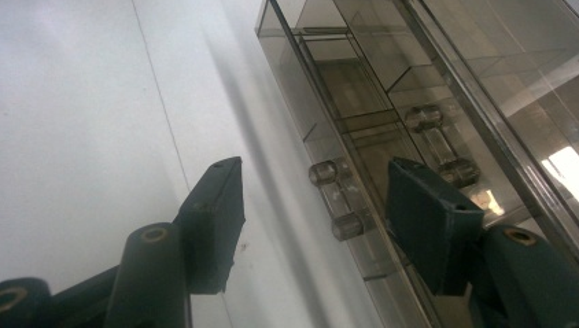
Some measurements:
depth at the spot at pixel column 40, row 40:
7 inches
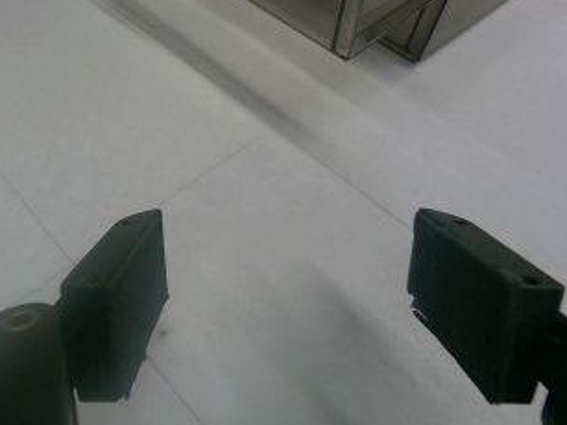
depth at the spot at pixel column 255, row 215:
6 inches
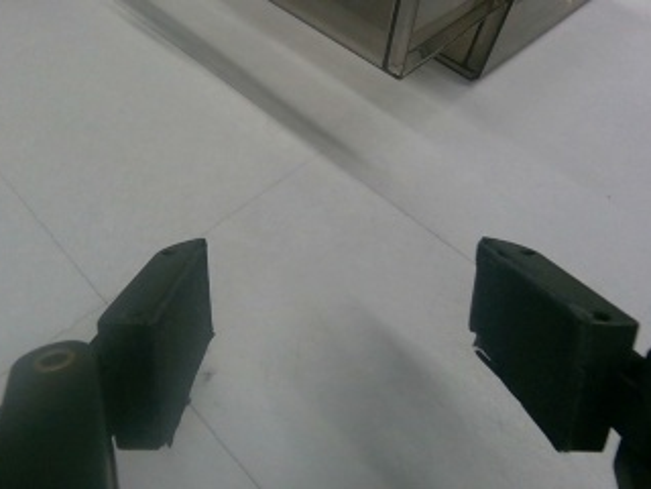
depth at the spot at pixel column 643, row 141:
8 inches
